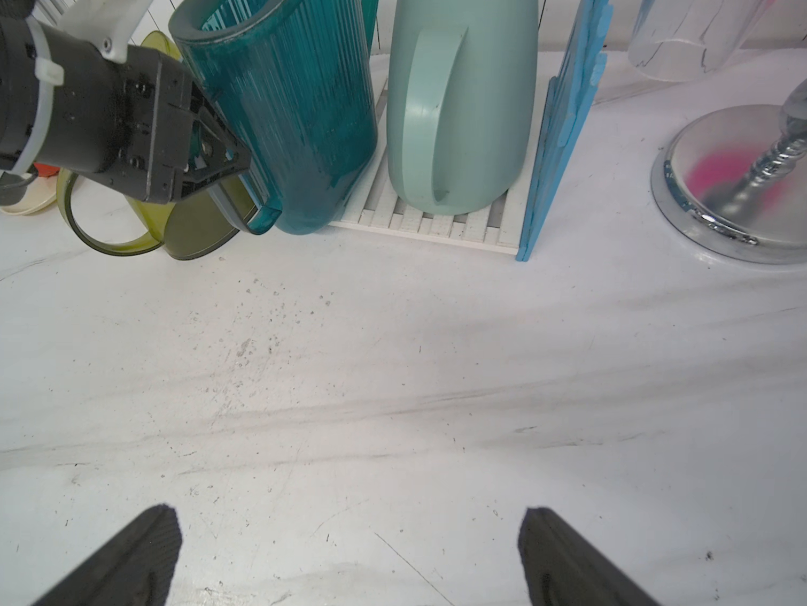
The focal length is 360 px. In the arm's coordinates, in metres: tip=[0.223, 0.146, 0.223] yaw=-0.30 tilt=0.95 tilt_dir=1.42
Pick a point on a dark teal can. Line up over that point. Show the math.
Dark teal can: pixel (299, 112)
Going straight down, the gripper lands at: (409, 520)
Offset right in the image: about -0.061 m
Offset up in the image: about 0.272 m
Image right, in the arm's axes = (cos(yaw), sin(yaw)) = (cos(-0.30), sin(-0.30)) = (0.955, -0.296)
Image up, in the arm's axes = (-sin(yaw), cos(yaw)) = (0.296, 0.955)
Move = offset right * image right + offset up * image up = -0.061 * (0.955, -0.296) + 0.272 * (0.296, 0.955) = (0.022, 0.278) m
Goal = tip + move = (0.223, 0.146) + (0.022, 0.278) = (0.245, 0.424) m
Length of the move = sqrt(0.022^2 + 0.278^2) = 0.279 m
Already lined up (within 0.02 m)? 0.279 >= 0.02, so no
